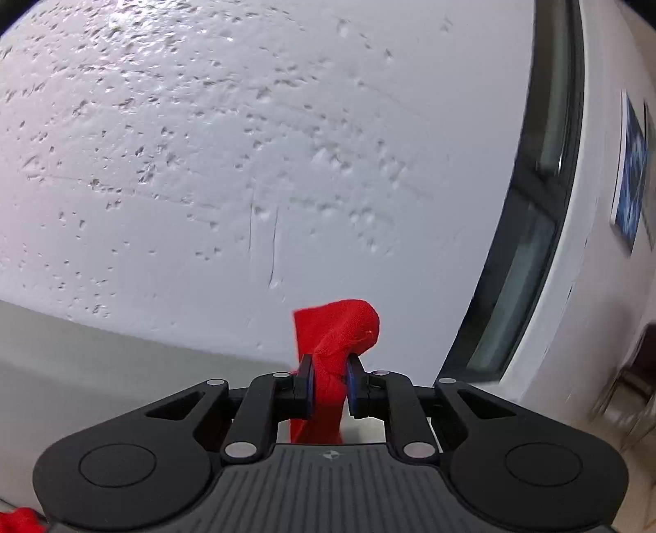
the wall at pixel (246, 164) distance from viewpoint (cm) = 37.8
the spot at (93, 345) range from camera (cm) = 32.4
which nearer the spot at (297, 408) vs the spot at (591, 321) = spot at (297, 408)
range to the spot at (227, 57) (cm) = 31.5
